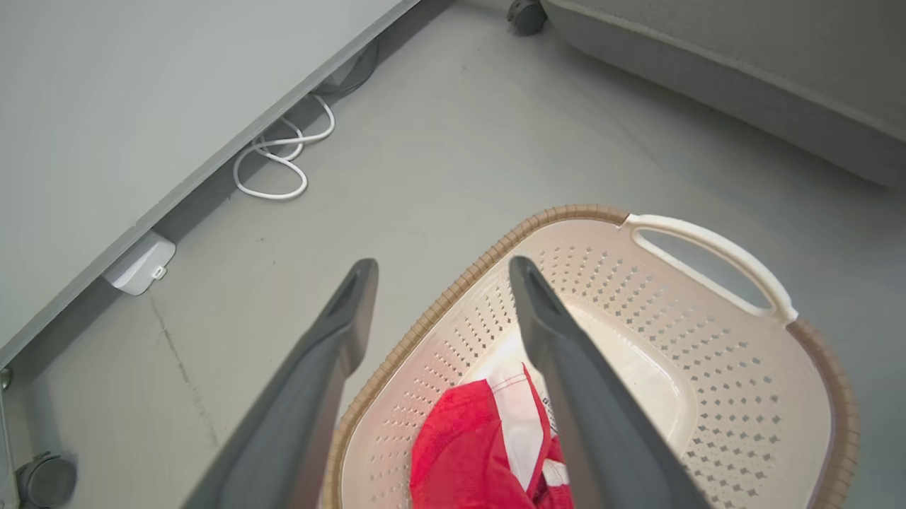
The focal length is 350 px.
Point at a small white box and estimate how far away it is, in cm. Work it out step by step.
Position in the image: (139, 264)
Edge pixels: (117, 288), (170, 241)
Apparent size = sqrt((170 - 117)^2 + (288 - 241)^2) = 71 px
Actual size ≈ 9.5 cm
Depth = focal length * actual size / apparent size = 350 * 9.5 / 71 = 46.8 cm
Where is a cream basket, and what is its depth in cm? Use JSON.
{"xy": [708, 367], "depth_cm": 28.0}
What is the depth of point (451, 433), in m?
0.308
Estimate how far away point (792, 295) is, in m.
0.334
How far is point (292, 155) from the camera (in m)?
0.553
